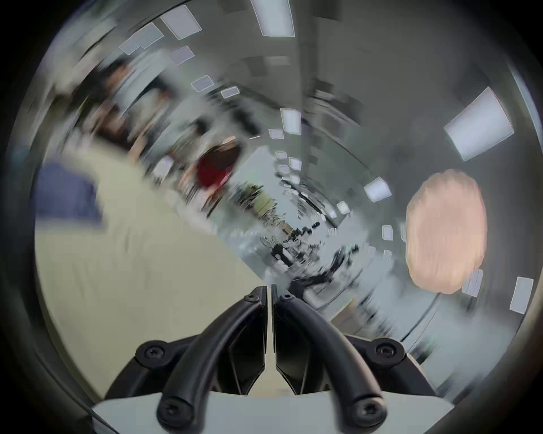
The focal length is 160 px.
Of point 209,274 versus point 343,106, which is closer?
point 209,274

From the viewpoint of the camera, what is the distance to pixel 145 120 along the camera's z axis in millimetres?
1671

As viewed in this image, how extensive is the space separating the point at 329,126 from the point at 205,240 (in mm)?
3712

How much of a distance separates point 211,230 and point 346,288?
3.282 meters

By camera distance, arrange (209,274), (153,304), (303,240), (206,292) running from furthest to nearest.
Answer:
1. (303,240)
2. (209,274)
3. (206,292)
4. (153,304)

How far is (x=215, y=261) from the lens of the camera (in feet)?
2.814

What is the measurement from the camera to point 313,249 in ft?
14.418

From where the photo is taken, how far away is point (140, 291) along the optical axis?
329 millimetres

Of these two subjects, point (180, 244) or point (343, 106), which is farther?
point (343, 106)

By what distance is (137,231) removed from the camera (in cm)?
49.9

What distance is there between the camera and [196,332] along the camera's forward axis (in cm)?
37.7

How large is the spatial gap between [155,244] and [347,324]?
1.217m

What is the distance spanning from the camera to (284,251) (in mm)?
4227

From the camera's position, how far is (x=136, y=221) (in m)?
0.533

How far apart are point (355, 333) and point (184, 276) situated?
3.299ft

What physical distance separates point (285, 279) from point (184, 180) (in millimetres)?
3003

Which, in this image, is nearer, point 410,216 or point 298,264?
point 410,216

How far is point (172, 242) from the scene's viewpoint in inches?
25.93

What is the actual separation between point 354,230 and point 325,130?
4.376m

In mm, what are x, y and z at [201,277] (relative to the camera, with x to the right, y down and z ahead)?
(-311, 264, 635)

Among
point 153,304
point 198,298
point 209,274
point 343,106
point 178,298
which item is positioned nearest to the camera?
point 153,304

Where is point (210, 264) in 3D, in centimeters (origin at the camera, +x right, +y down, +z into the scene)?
(-32.1, 24.9, 78.6)

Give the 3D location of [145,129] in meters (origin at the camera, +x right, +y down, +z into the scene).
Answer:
(-1.963, -1.363, 1.743)
